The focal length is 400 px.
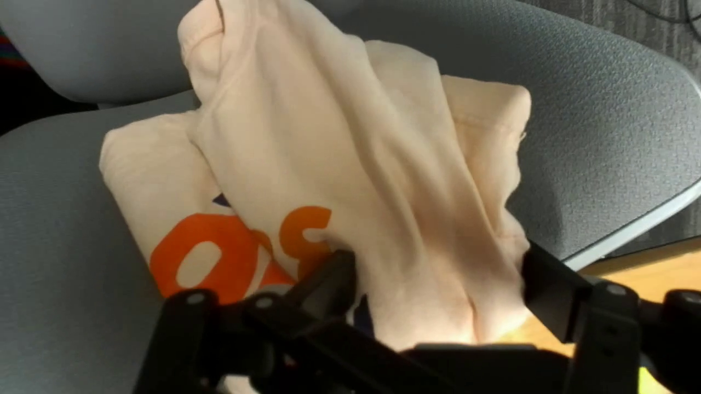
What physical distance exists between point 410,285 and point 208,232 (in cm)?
8.1

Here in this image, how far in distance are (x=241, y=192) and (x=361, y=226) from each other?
50mm

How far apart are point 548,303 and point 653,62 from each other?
11.7 centimetres

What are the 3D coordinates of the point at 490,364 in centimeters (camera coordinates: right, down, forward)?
(3.1, 3.7, 9.0)

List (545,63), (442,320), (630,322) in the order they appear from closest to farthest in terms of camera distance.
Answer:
(630,322), (442,320), (545,63)

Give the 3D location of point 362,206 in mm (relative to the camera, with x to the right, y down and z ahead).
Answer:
(4, 3, 146)

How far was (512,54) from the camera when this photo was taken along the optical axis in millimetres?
190

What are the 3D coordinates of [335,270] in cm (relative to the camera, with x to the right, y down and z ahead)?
(-0.5, 2.3, 12.9)

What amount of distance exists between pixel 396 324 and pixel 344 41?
107 millimetres

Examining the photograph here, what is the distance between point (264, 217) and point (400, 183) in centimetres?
5.3

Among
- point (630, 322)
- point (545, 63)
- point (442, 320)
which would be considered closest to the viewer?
point (630, 322)

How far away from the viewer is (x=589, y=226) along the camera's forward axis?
161mm

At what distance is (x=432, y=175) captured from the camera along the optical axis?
0.14 metres

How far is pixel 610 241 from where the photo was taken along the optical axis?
16.2 centimetres

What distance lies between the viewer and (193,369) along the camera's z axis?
0.280ft

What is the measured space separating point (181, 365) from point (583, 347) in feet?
0.28

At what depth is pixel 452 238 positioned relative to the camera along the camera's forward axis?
0.14 metres

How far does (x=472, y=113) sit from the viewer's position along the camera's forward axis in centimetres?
15.2

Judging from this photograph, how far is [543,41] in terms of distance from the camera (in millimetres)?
190

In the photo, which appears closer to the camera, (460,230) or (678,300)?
(678,300)

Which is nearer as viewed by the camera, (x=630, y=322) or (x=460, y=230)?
(x=630, y=322)

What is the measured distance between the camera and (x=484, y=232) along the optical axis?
14.0 centimetres
